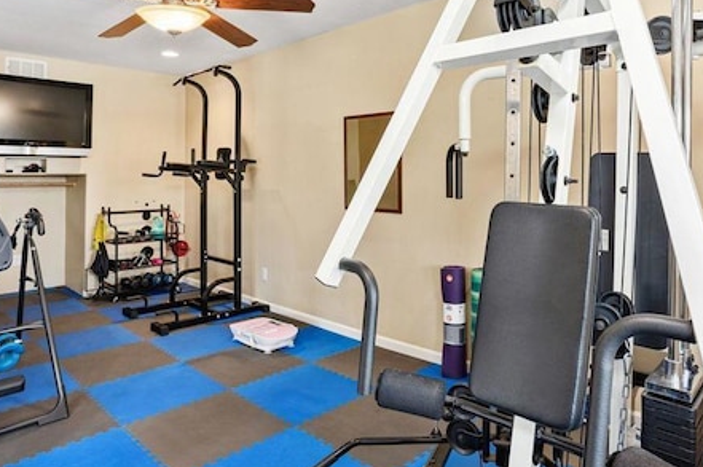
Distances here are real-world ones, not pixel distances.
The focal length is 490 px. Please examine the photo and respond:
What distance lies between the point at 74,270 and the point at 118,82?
7.47 feet

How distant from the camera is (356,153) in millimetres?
4155

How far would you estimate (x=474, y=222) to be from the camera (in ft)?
11.1

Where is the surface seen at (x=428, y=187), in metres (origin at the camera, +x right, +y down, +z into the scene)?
(0.57, -0.35, 3.66)

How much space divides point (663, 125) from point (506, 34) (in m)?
0.37

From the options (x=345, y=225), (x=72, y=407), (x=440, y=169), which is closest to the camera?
(x=345, y=225)

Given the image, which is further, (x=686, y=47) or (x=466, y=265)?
(x=466, y=265)

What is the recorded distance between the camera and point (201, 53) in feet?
16.4

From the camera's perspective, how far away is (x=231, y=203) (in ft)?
18.6

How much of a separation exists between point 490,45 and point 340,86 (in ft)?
10.9

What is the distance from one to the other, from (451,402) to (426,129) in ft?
8.07

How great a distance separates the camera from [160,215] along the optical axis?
6.19 metres

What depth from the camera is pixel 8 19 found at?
3.93 m

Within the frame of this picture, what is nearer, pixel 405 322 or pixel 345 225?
pixel 345 225

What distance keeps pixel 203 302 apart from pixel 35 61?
3.13 m

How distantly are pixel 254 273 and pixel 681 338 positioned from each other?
4890 millimetres

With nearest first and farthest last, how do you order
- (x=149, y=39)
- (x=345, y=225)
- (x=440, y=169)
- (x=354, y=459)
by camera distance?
(x=345, y=225) < (x=354, y=459) < (x=440, y=169) < (x=149, y=39)

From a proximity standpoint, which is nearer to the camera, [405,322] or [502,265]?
[502,265]

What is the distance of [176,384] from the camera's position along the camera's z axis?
3.35 metres

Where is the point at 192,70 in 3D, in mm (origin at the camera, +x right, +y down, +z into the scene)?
(-1949, -1998, 5927)

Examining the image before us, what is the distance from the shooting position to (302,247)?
4.77 m

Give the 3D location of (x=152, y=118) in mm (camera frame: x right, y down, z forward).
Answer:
(-2482, -1442, 6100)

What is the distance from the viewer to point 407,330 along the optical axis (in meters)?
3.89
